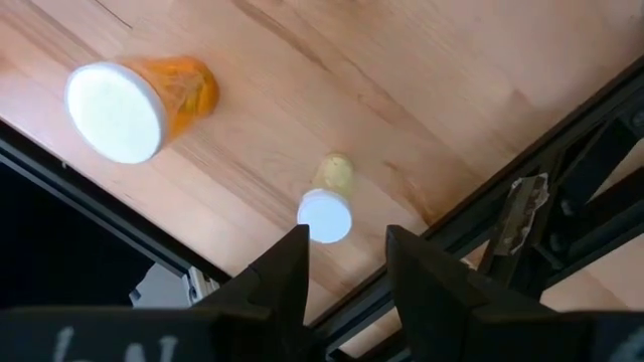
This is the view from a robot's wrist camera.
From the camera's view, does the wider orange bottle near [137, 99] sit to the right or to the left of the small bottle near [325, 210]? Left.
Which vertical direction in the frame gets the wider orange bottle near [137, 99] over to the small bottle near [325, 210]? Down.
Would you say the wider orange bottle near [137, 99] is wider than 3 centimeters? Yes or no? Yes.
Can you confirm whether the small bottle near [325, 210] is wider than 4 centimeters? Yes or no? No.
